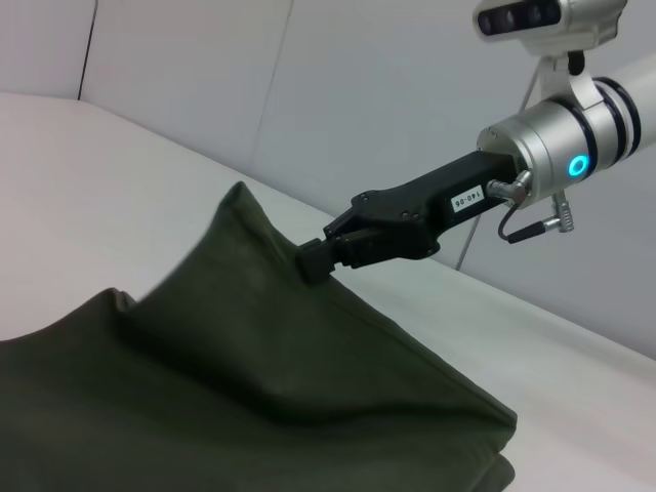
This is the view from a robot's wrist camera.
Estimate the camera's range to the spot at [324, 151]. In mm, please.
971 mm
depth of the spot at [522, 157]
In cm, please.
42.7 cm
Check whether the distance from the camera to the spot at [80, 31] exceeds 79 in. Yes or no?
no
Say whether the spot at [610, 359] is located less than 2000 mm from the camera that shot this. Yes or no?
yes
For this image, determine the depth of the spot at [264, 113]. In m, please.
1.011 m
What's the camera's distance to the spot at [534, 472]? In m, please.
0.443 m
